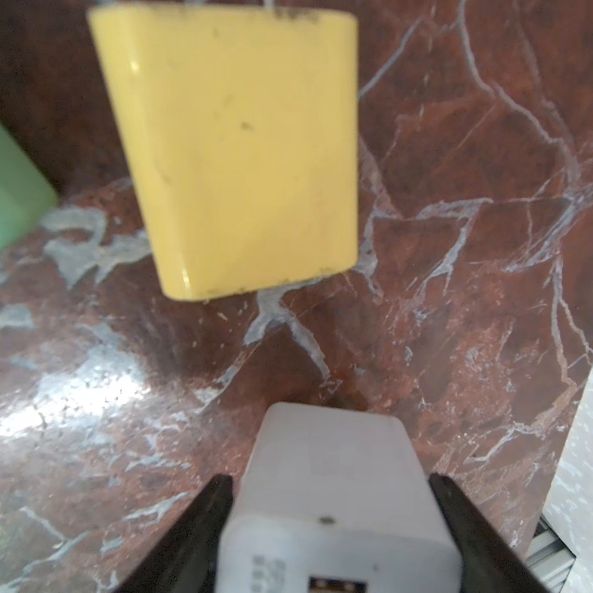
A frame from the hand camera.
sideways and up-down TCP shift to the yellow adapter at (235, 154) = 1.6 cm left, 8.3 cm up
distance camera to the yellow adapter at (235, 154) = 5.5 cm
